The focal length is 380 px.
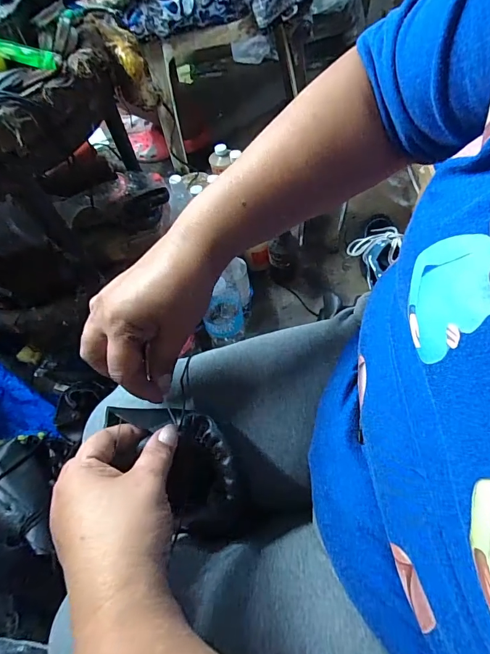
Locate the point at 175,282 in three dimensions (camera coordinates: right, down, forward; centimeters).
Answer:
(-4.8, -3.2, 26.2)

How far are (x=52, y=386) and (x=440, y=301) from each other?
84.9 centimetres

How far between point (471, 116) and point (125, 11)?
2.684ft

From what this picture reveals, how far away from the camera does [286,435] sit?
31.8cm

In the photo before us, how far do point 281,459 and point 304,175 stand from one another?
0.225 meters

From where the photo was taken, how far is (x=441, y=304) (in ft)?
0.519

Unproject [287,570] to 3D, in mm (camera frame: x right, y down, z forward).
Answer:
(30, 170, 278)

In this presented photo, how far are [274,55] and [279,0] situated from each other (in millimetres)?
713

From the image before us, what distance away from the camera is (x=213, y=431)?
297mm

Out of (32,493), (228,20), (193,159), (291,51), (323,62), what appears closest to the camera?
(32,493)

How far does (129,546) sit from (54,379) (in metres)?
0.714

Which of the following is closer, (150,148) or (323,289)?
(323,289)

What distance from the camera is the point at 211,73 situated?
4.643ft

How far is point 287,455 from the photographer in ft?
1.048

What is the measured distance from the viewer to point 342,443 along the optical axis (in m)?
0.258

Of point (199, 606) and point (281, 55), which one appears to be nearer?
point (199, 606)

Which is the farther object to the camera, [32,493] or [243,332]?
[243,332]

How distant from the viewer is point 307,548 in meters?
0.295

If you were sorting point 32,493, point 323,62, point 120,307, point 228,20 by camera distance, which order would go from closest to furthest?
point 120,307 → point 32,493 → point 228,20 → point 323,62

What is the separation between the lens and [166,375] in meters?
0.304

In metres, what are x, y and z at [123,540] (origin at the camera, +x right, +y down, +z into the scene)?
(-0.061, 0.106, 0.200)

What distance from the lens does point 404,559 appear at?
0.656ft

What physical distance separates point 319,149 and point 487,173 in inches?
4.89
